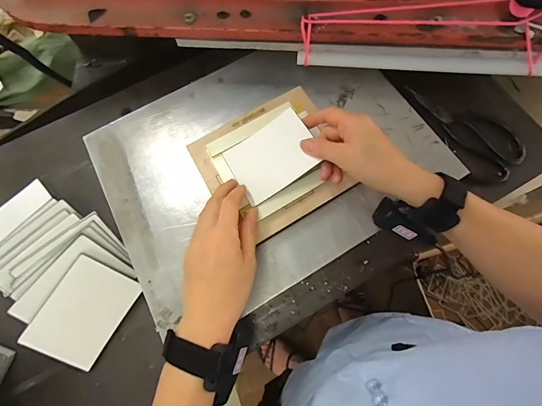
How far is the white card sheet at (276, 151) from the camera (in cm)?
41.0
